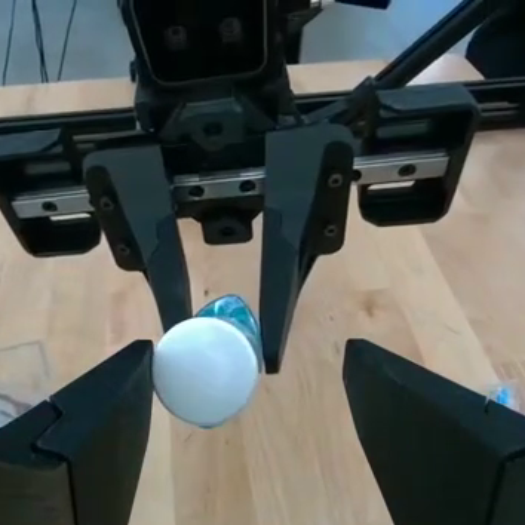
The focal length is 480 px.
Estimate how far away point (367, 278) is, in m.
0.400
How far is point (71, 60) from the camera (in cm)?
241.2
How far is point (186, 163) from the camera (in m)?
0.184
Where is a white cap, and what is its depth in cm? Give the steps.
Pixel: (206, 356)
Edge pixels: (206, 318), (206, 426)
Size in the image = 426 − 318 = 108 px
Actual size ≈ 2.2 cm
Distance from the camera = focal length × actual size / size in the image = 480 × 2.2 / 108 = 9.8 cm
